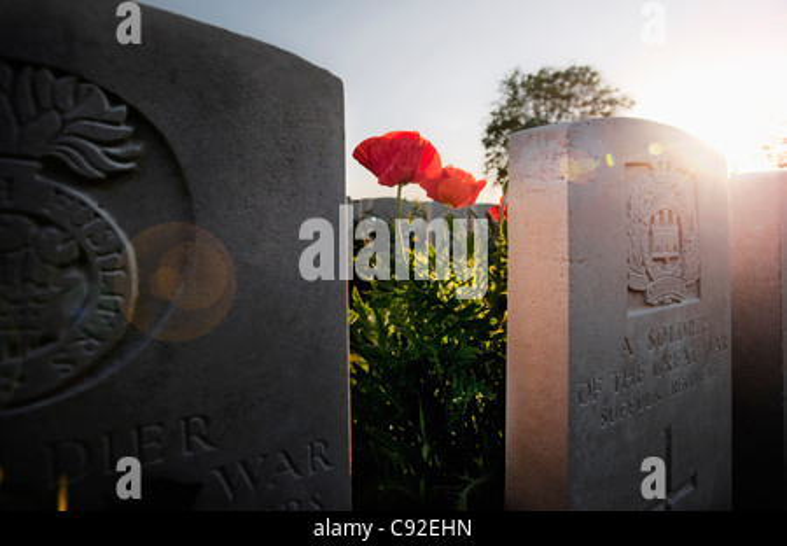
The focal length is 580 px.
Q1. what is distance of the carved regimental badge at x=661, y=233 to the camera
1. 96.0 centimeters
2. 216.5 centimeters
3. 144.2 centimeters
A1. 1

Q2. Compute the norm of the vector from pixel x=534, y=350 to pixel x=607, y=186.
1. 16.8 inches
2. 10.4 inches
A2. 2

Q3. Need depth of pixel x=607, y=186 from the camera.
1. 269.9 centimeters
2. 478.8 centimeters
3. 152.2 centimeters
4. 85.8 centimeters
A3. 4

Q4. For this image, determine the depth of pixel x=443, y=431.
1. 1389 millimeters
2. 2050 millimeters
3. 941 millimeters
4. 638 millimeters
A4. 3

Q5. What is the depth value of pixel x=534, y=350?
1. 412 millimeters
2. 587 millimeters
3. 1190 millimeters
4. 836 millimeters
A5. 4

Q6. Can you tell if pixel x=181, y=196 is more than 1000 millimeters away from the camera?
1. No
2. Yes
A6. 1

